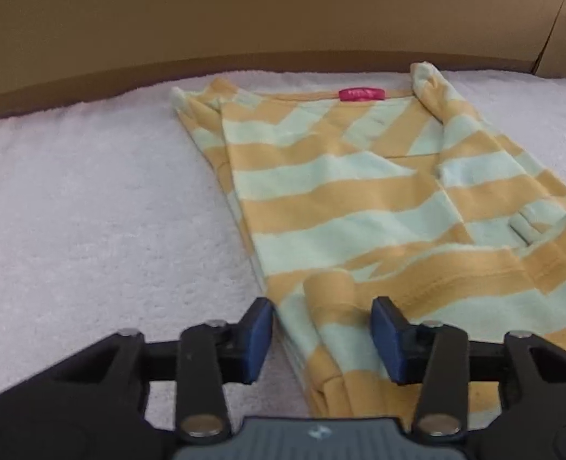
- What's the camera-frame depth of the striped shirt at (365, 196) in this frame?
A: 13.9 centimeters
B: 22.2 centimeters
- B: 22.2 centimeters
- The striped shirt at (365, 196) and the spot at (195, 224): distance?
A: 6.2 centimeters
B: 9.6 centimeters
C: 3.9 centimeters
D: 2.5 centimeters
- B: 9.6 centimeters
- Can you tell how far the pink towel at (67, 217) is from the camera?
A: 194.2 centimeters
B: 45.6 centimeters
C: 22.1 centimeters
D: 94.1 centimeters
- C: 22.1 centimeters
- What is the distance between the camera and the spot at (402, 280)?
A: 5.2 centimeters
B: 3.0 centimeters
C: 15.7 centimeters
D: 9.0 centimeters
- C: 15.7 centimeters
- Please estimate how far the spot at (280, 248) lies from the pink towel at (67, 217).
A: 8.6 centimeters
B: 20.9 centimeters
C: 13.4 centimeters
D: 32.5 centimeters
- C: 13.4 centimeters
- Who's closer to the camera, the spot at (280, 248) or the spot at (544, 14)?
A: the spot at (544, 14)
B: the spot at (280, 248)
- B: the spot at (280, 248)
